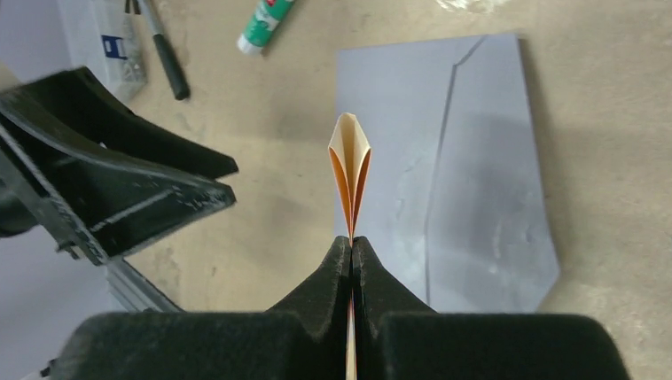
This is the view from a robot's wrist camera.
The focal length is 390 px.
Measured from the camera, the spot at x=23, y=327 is 67.1 centimeters away.
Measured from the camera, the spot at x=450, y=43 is 21.4 centimeters away.
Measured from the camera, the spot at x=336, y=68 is 27.7 centimeters away.
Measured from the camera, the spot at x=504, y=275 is 20.6 centimeters away.
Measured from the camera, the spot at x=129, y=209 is 23.0 centimeters away.
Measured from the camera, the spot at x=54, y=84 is 24.1 centimeters away.
